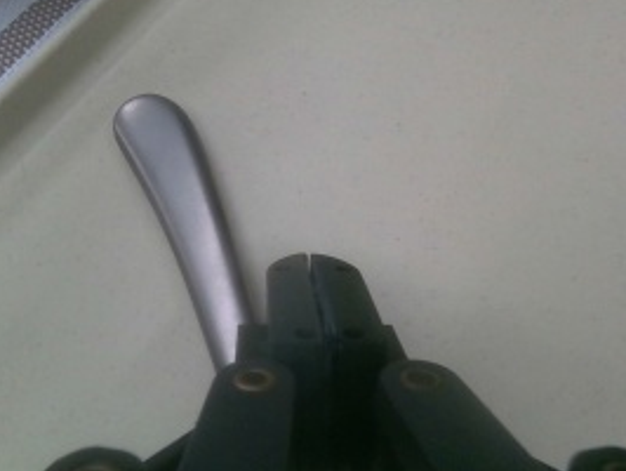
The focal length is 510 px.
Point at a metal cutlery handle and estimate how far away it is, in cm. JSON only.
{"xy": [177, 182], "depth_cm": 12.6}
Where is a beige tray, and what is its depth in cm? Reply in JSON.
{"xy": [523, 161], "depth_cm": 12.4}
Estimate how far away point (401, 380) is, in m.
0.071
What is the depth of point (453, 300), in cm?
11.6
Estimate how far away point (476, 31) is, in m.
0.134
